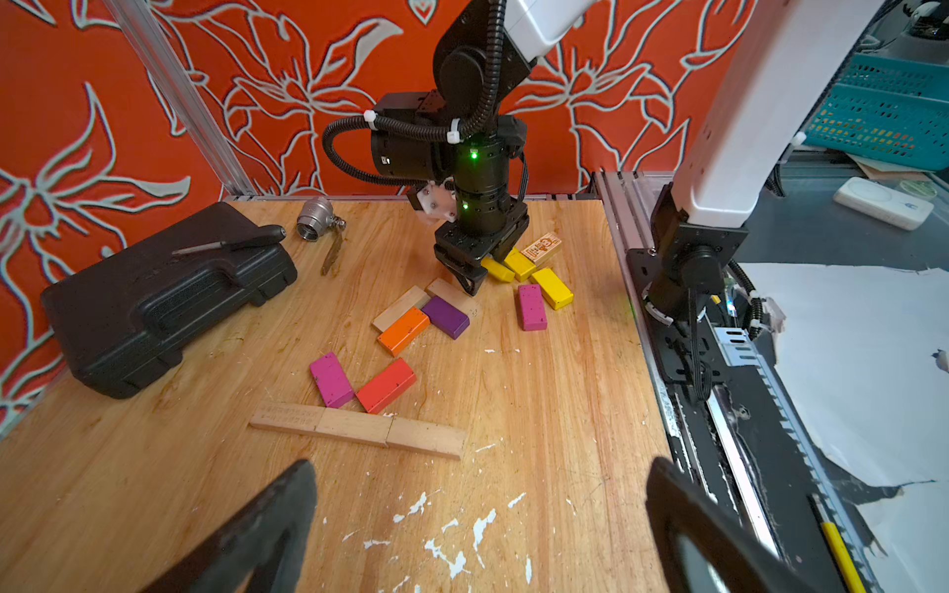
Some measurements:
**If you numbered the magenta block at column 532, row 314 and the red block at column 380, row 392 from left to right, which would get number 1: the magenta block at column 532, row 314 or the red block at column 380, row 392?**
The red block.

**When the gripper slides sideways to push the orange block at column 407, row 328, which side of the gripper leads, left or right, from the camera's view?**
Left.

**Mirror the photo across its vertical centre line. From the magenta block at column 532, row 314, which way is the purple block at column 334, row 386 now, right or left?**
Right.

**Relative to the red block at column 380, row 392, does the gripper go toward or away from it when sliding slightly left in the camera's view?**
Toward.

